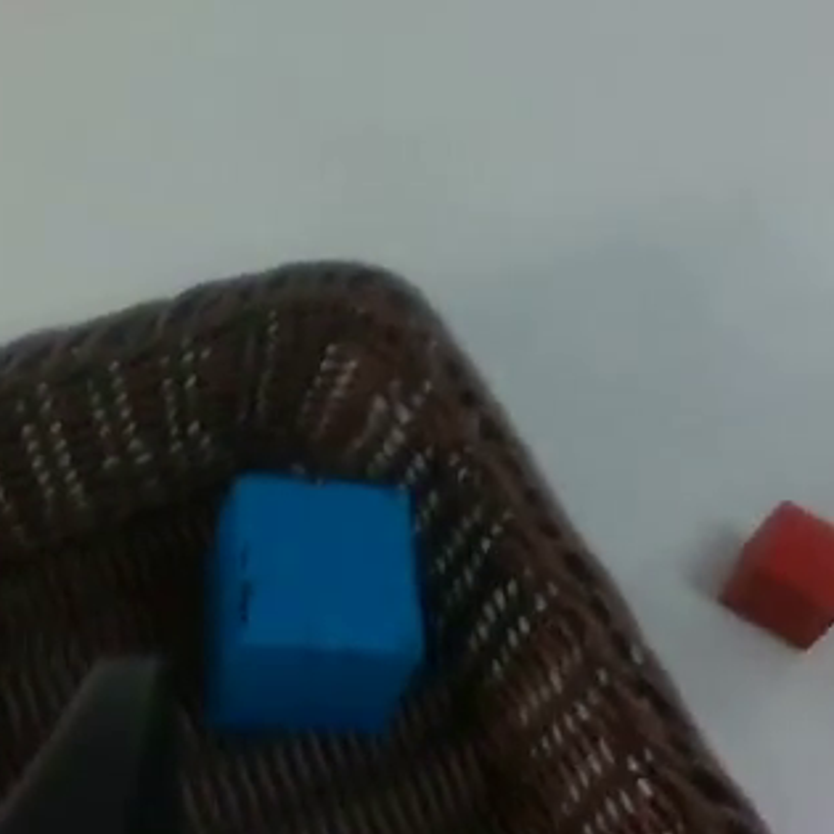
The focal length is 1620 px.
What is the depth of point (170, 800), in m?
0.14
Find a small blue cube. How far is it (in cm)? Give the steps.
Pixel: (316, 634)
Edges: (313, 729), (319, 482)
Size in pixels = √((319 − 313)² + (729 − 482)²) = 247 px
Physical size ≈ 6.9 cm
Distance = focal length × physical size ÷ size in pixels = 1620 × 6.9 ÷ 247 = 45.3 cm
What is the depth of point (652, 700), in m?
0.42
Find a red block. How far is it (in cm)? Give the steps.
Pixel: (792, 581)
Edges: (767, 628), (825, 521)
Size in pixels = √((825 − 767)² + (628 − 521)²) = 122 px
Physical size ≈ 3.8 cm
Distance = focal length × physical size ÷ size in pixels = 1620 × 3.8 ÷ 122 = 50.5 cm
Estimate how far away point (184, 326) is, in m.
0.47
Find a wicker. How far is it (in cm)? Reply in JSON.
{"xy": [6, 512], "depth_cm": 47.0}
